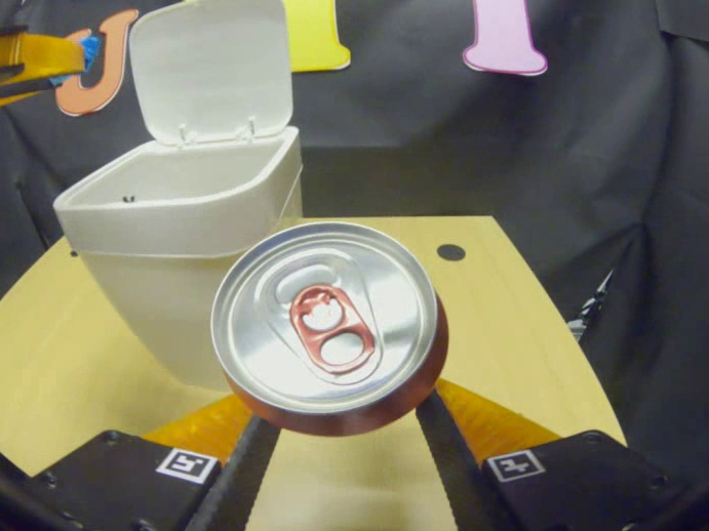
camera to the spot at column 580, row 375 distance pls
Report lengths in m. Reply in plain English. In camera coordinates, the spot at column 580, row 375 has a depth of 0.341m.
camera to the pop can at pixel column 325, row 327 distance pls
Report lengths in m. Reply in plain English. In camera coordinates, the pop can at pixel column 325, row 327 has a depth of 0.088m.
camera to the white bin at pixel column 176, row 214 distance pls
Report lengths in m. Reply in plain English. In camera coordinates, the white bin at pixel column 176, row 214 has a depth of 0.183m.
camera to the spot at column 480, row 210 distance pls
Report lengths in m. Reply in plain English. In camera coordinates, the spot at column 480, row 210 has a depth of 0.658m.
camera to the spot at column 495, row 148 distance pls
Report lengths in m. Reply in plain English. In camera coordinates, the spot at column 495, row 148 has a depth of 0.560m.
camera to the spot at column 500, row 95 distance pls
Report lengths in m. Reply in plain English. In camera coordinates, the spot at column 500, row 95 has a depth of 0.482m.
